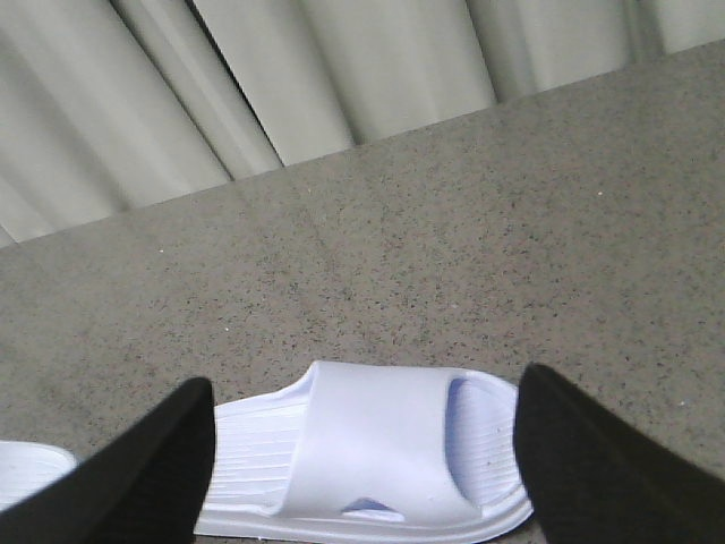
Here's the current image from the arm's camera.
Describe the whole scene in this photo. A white open-toed slipper lies on a brown speckled surface, with part of another white object at the left edge. Pale curtain-like folds hang along the back. Two dark, blurry gripper fingers reach in from the lower corners, on either side of the slipper.
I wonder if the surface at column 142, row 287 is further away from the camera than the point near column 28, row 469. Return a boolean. True
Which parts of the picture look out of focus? The dark gripper fingers
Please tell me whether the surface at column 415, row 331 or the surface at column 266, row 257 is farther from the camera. surface at column 266, row 257
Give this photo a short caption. Gripper reaching around a white slipper
